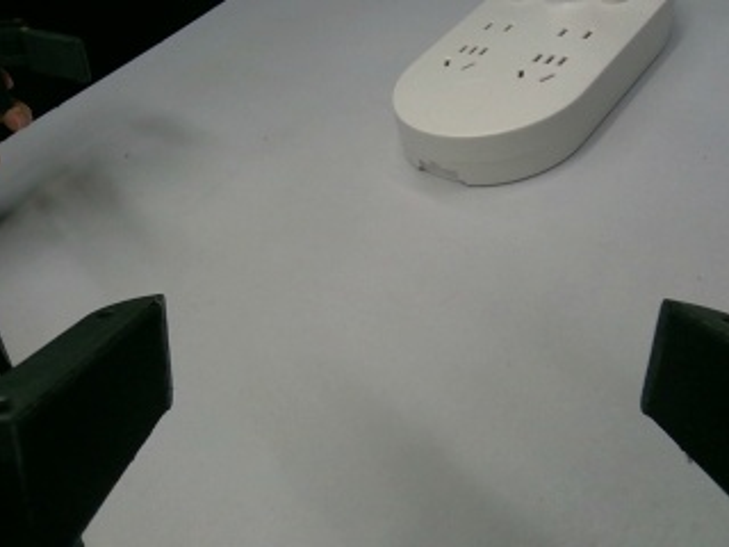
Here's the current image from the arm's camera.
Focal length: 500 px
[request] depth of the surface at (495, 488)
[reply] About 16 cm
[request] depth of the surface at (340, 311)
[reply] About 22 cm
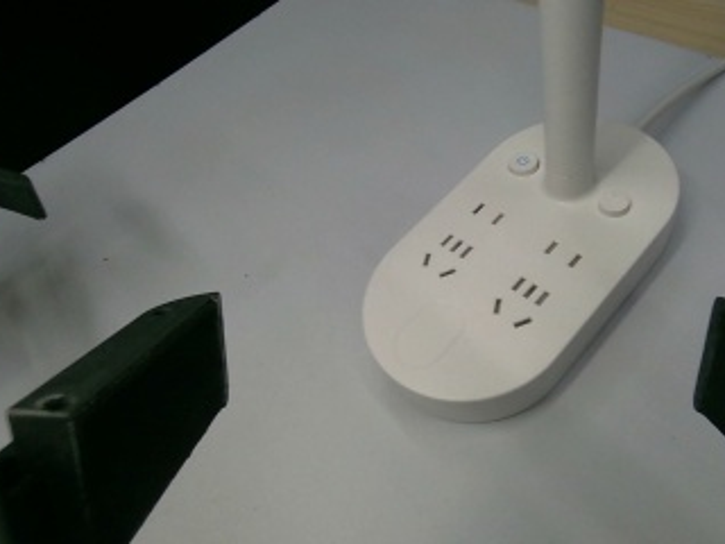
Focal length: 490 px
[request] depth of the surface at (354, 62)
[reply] About 41 cm
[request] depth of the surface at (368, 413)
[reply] About 24 cm
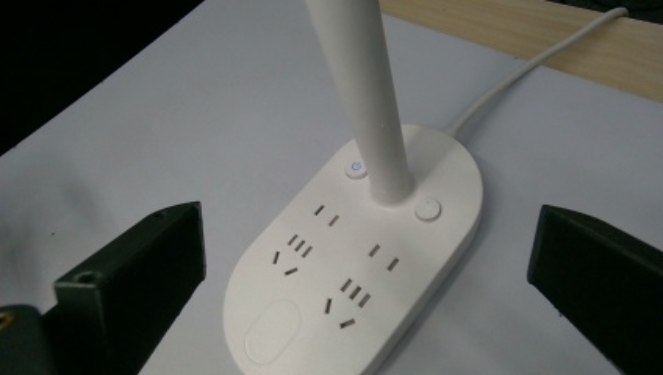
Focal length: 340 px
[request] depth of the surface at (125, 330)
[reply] About 6 cm
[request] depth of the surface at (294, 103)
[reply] About 31 cm
